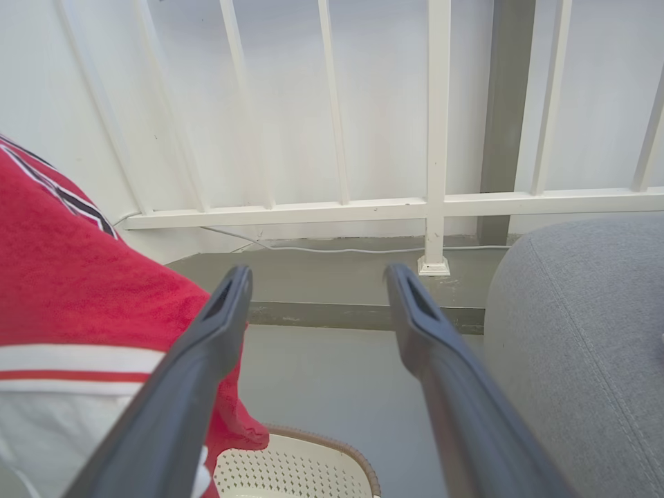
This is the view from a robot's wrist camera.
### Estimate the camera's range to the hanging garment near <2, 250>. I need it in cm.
9.9 cm

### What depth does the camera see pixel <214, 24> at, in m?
0.846 m

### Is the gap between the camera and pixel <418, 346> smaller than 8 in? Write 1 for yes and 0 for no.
1

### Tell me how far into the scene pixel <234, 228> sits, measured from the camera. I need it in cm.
105.9 cm

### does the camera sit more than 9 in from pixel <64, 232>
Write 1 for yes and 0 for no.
0

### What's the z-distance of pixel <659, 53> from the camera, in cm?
71.1 cm

